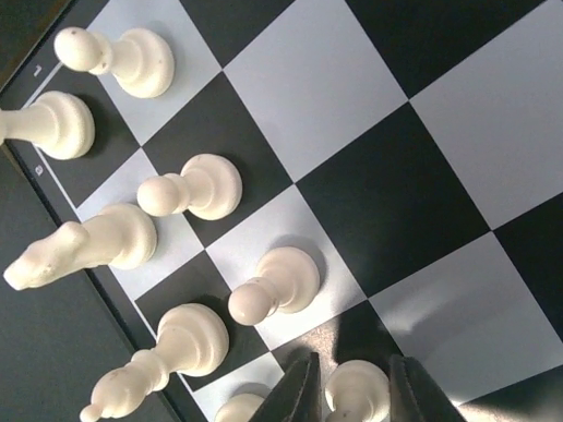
in gripper-cam coordinates, is the knight an up move or a down move?
Up, in the camera frame.
Which way should the end effector shift to line up with the bishop, left or right?
It's left for the bishop.
The knight sideways from the fingers: how far? Roughly is fine.
Should be 62 millimetres left.
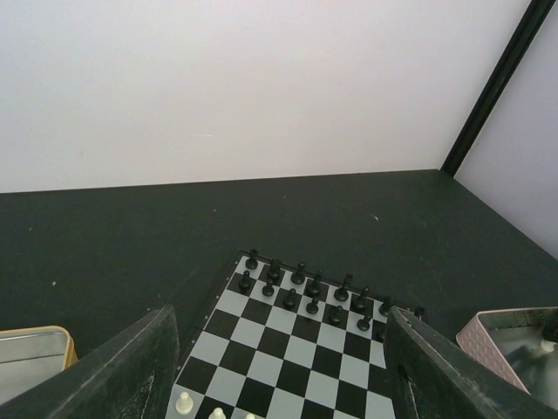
in gripper-cam coordinates, is the board located at (x=288, y=349) an up move or a down move?
Down, in the camera frame.
Which way should the end effector shift to line up with the black rows located at (x=309, y=292), left or right?
It's right for the black rows located at (x=309, y=292).
The board located at (x=288, y=349) sideways from the fingers: how far? Roughly is fine.
Should be 5 millimetres right.
